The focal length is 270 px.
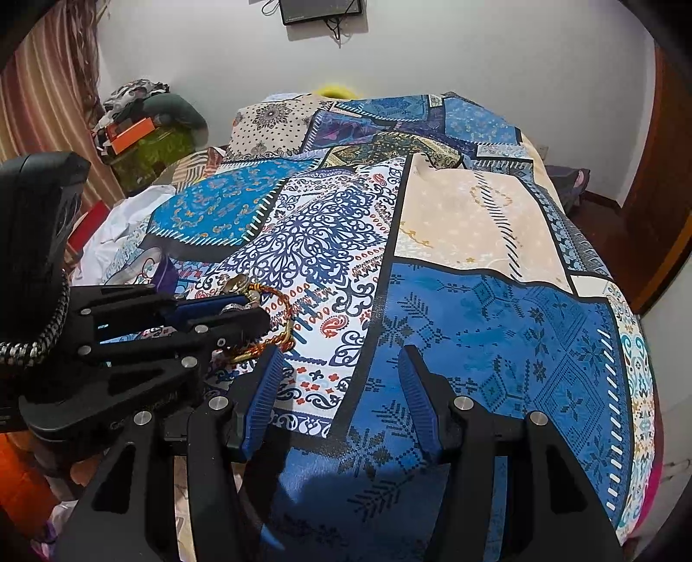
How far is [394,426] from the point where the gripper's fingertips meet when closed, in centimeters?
4.5

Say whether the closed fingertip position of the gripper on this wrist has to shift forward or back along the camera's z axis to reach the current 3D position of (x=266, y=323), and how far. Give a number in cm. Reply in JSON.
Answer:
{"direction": "forward", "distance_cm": 3.0}

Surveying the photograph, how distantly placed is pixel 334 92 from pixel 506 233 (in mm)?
1411

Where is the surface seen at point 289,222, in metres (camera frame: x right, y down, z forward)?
(-0.040, -0.054, 0.219)

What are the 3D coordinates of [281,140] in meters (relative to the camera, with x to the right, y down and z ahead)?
(-0.132, -0.345, 0.558)

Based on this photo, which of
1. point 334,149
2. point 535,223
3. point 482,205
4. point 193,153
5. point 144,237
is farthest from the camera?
point 193,153

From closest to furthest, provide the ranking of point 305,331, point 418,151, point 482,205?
point 305,331 → point 482,205 → point 418,151

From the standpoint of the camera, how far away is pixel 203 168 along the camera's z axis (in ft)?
3.054

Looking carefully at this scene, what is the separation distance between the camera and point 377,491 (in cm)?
7.6

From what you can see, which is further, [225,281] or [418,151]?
[418,151]

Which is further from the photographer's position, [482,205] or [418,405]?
[482,205]

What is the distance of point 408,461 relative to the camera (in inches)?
3.31

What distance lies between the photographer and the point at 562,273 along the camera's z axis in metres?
0.176

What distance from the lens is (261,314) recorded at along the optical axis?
0.157 m

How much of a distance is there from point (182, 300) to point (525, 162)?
58.4 cm

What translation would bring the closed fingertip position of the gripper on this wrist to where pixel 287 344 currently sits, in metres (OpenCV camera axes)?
(-0.030, -0.003, 0.022)

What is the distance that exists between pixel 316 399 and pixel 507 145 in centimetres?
65.8

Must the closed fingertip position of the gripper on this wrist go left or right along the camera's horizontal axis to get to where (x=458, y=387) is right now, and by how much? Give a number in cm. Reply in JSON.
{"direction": "right", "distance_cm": 5.5}

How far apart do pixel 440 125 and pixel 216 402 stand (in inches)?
27.73

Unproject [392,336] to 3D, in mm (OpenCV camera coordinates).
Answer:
(31, 28, 145)

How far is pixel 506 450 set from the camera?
5.9 centimetres

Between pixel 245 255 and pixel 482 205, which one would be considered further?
pixel 482 205

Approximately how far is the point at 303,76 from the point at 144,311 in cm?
153.1

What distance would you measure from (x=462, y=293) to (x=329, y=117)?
614mm

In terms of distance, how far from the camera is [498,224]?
215mm

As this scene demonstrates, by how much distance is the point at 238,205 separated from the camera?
1.062ft

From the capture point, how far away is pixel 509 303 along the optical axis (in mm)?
152
